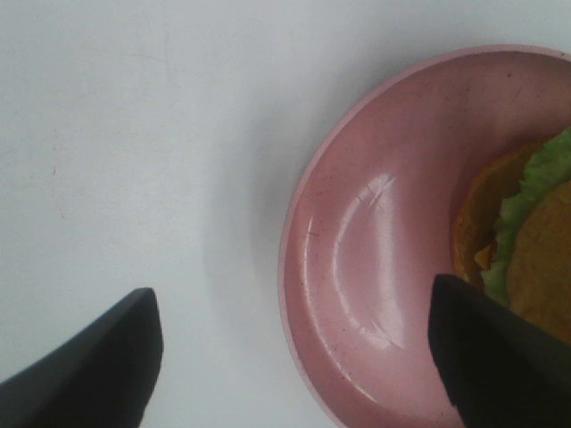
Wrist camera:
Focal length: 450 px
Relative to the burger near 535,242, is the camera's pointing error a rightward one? no
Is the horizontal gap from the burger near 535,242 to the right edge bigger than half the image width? no
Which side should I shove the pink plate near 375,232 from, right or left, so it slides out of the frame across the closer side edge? left
